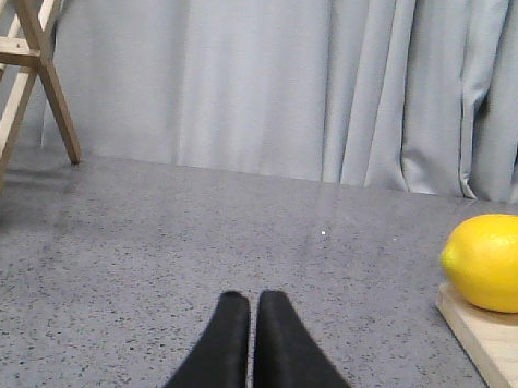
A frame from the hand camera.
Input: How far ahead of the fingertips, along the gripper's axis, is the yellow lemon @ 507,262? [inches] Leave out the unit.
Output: 7.6
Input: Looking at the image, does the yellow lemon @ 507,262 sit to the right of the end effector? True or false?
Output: True
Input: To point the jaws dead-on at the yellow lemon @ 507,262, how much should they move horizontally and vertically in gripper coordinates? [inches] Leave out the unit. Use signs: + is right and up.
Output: 6.2, -3.7
